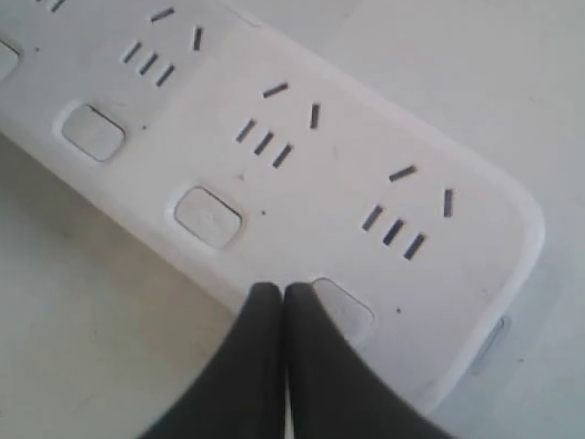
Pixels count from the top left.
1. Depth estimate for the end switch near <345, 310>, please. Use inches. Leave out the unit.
5.2
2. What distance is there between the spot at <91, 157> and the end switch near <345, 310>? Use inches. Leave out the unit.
3.0
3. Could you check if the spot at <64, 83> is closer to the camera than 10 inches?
Yes.
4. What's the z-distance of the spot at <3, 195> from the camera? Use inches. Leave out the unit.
7.1
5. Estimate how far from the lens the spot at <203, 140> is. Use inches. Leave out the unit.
5.6
